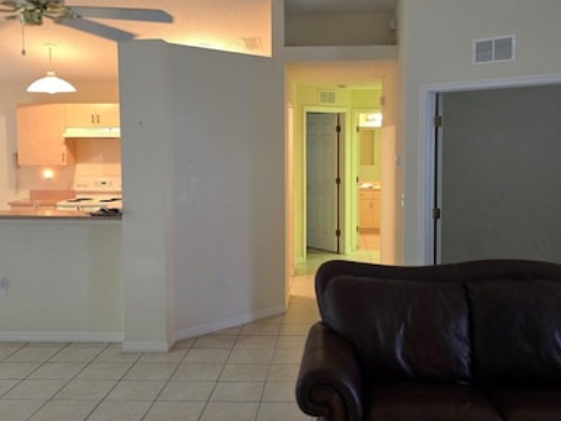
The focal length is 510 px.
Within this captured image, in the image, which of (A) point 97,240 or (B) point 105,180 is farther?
(B) point 105,180

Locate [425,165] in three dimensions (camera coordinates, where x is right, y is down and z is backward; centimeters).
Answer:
(115, -35, -391)

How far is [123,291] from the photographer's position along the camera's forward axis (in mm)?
4039

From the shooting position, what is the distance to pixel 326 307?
2554 mm

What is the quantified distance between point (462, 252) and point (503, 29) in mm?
2386

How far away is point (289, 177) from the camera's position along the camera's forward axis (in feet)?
17.7

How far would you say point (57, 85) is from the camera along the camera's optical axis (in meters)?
5.20

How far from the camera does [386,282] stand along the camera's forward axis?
2548 millimetres

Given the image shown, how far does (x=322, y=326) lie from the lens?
2.54 meters

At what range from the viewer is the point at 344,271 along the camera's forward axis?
8.80ft

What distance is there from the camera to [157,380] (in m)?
3.48

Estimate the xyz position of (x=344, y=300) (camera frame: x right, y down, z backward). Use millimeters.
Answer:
(317, 440, -2498)

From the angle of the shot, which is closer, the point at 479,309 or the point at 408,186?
the point at 479,309

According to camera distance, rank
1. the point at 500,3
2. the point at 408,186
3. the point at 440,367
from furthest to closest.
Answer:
the point at 408,186 → the point at 500,3 → the point at 440,367

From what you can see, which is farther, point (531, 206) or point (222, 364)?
point (531, 206)

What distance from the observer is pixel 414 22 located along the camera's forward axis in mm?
3888

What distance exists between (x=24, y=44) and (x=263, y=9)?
292cm

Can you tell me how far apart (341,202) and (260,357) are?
12.7 ft

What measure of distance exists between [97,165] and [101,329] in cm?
386

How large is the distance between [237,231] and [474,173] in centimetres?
241

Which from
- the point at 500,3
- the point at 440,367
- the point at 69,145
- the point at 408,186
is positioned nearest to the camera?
the point at 440,367

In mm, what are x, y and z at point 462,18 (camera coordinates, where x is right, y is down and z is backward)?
(1323, -1395, -3562)

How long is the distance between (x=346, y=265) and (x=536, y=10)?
2.11 metres
